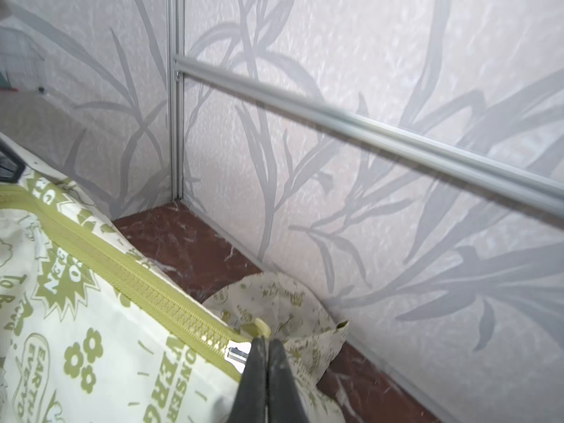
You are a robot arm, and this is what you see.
lens-to-point at 79,330 distance - 144 millimetres.
nearest pick (the point at 466,239, the point at 89,204) - The point at 89,204.
camera distance difference the point at 369,353 vs the point at 394,37 - 153 millimetres.
true distance the point at 369,353 to the point at 466,239 - 293 millimetres.
depth order the point at 43,337 vs the point at 354,199 - farther - The point at 354,199.
true distance the point at 79,330 to the point at 394,37 - 483 millimetres.
distance between the point at 354,199 and the point at 89,204 - 415 millimetres.
